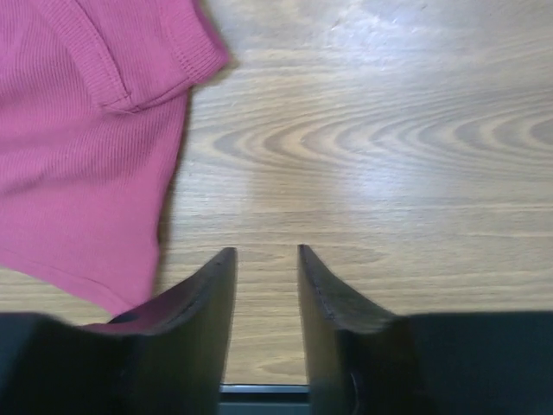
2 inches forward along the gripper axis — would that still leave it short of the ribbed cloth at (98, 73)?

yes

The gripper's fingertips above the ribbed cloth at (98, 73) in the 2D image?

no

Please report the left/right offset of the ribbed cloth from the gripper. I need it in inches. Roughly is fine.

left by 4

